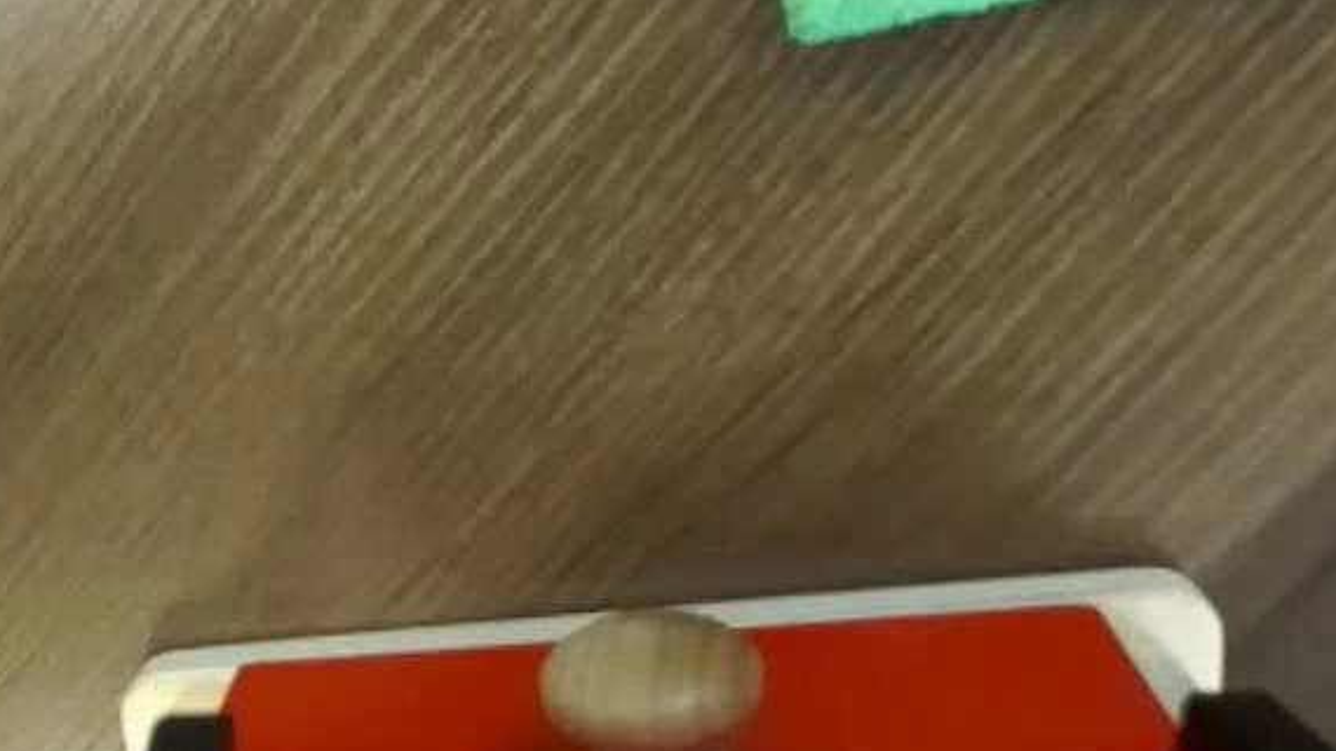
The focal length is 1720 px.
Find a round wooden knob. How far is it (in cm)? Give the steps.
Pixel: (656, 674)
Edge pixels: (557, 729), (738, 729)
Span in the image = 738 - 557 = 181 px
True span ≈ 2.0 cm
Distance = focal length * true span / span in the image = 1720 * 2.0 / 181 = 19.0 cm
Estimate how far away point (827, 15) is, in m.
0.196
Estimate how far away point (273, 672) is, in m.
0.244
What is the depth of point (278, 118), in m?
0.228
